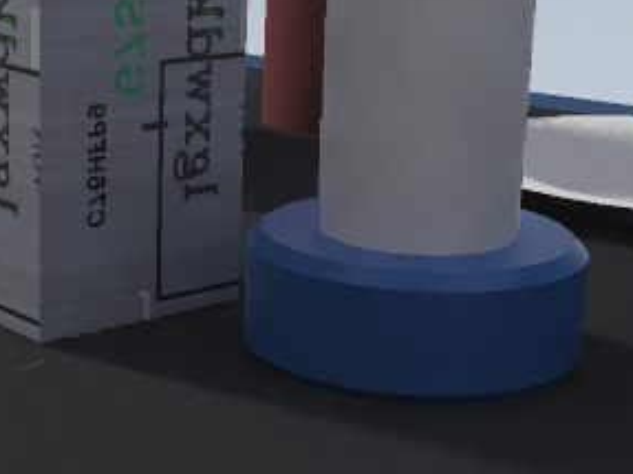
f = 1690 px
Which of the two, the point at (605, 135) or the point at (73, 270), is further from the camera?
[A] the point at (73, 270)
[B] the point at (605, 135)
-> B
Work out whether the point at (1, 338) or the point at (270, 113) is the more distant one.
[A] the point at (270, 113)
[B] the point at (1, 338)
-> A
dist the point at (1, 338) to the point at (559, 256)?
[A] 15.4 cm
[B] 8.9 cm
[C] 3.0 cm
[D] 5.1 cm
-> A
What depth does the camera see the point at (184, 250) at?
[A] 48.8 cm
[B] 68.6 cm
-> A
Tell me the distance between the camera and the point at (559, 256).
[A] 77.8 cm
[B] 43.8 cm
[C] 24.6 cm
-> B
